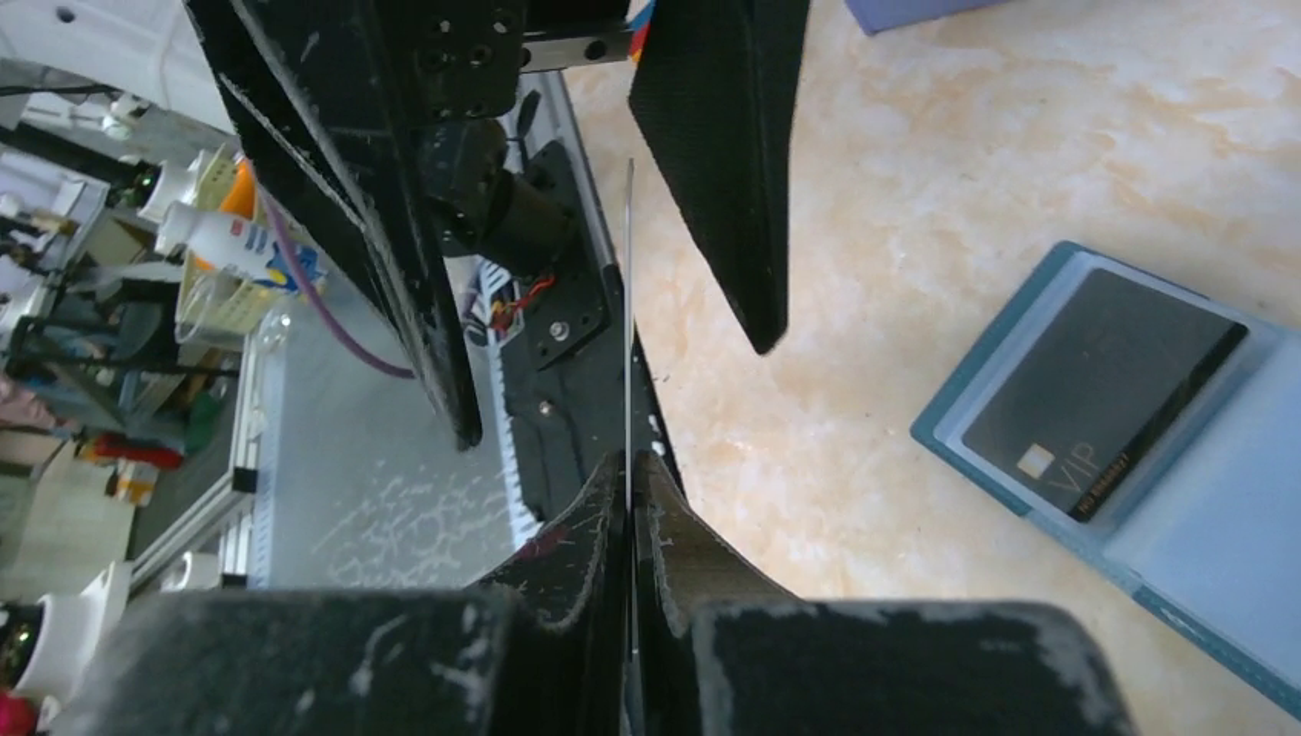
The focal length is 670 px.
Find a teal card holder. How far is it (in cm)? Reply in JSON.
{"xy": [1212, 523], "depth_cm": 21.1}
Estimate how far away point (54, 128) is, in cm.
110.5
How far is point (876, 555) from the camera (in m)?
0.289
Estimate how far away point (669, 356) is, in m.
0.404
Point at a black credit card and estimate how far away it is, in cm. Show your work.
Pixel: (1111, 391)
Opposite edges: (1025, 483), (1173, 297)
Apparent size = sqrt((1173 - 1025)^2 + (483 - 297)^2) = 238 px
Actual size: about 8.4 cm
Distance = focal length * actual size / apparent size = 670 * 8.4 / 238 = 23.6 cm
